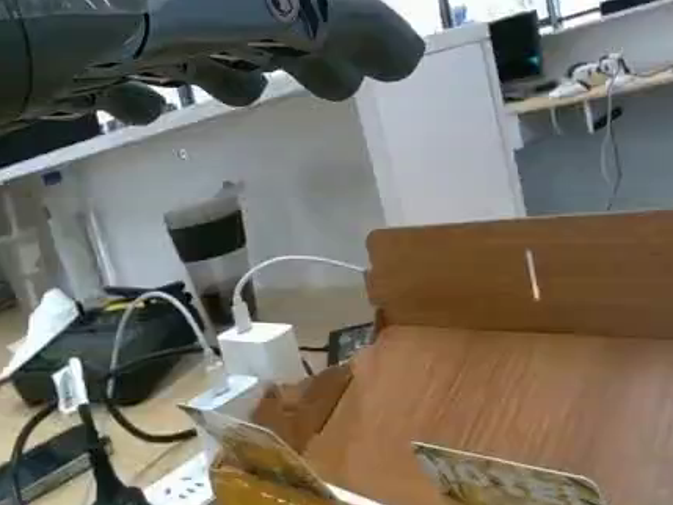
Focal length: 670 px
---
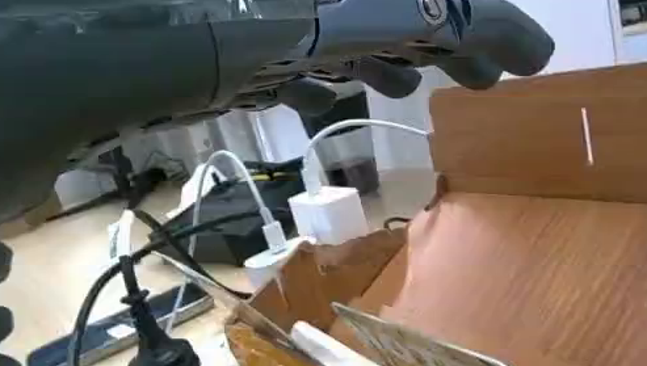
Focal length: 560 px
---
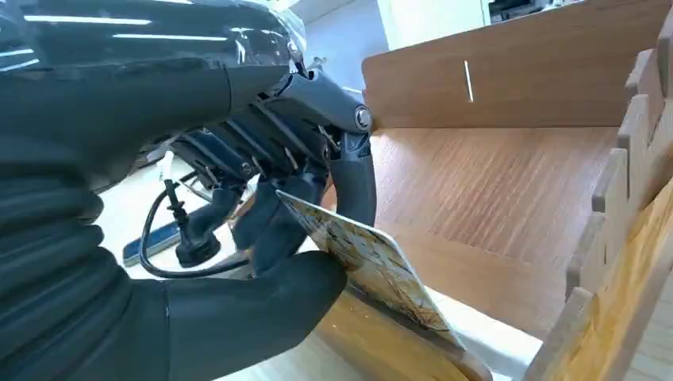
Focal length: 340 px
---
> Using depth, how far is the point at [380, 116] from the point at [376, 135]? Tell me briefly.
approx 16 mm
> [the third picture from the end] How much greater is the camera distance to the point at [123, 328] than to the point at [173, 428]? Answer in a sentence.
I'd say 130 mm.
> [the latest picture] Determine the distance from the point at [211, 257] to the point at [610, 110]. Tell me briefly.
Estimated: 295 mm.
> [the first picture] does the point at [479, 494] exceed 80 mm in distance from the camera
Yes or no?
Yes
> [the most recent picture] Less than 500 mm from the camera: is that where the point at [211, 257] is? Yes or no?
Yes
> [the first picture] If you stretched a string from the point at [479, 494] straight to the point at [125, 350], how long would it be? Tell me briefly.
Close to 517 mm.
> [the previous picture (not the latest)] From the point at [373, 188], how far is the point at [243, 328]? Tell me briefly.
Estimated: 480 mm.
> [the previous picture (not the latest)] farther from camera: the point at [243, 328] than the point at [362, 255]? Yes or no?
No
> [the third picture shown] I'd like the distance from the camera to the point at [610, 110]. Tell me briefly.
Maybe 172 mm.
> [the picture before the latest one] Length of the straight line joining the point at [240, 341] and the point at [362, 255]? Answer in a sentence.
That's roughly 86 mm.
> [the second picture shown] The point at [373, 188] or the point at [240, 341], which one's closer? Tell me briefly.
Should be the point at [240, 341].
